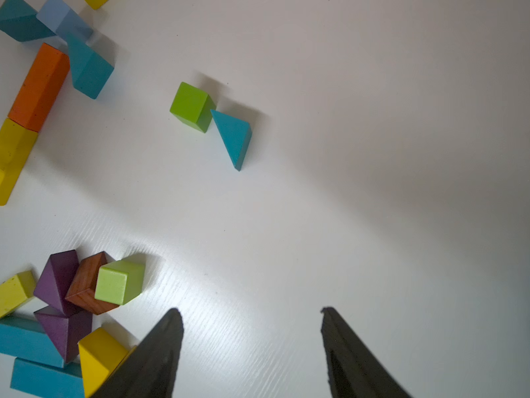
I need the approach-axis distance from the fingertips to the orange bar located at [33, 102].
20.0 cm in the pointing direction.
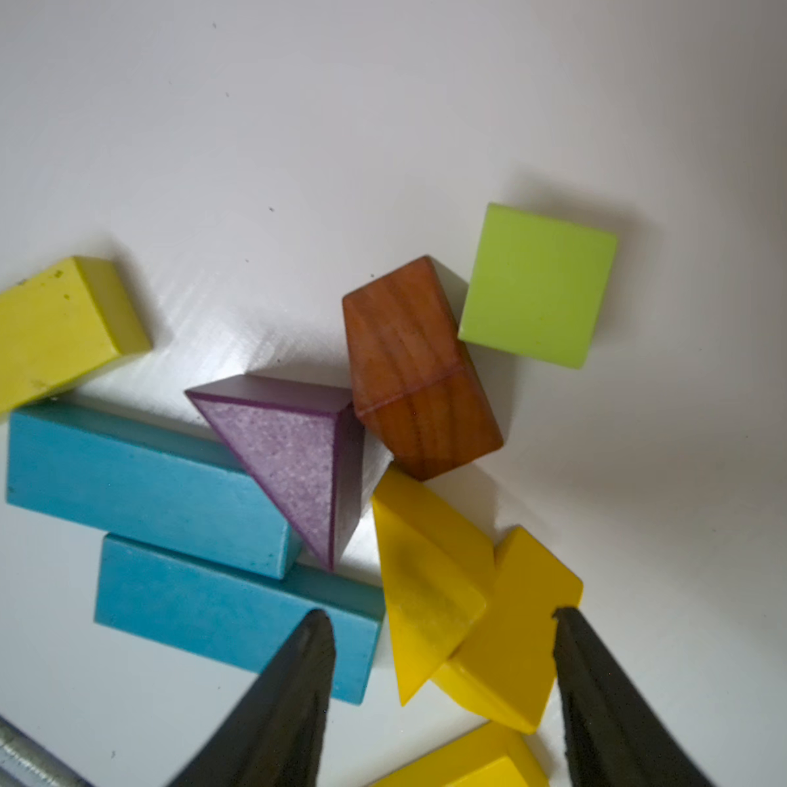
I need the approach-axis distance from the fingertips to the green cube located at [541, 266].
4.3 cm in the pointing direction.
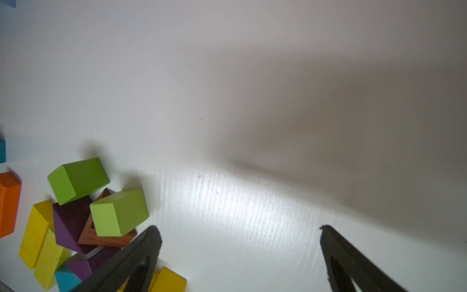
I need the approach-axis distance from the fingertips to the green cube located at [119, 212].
3.8 cm in the pointing direction.
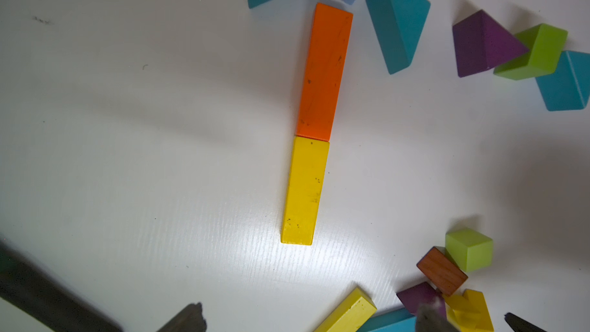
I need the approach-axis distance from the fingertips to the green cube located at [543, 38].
14.7 cm in the pointing direction.
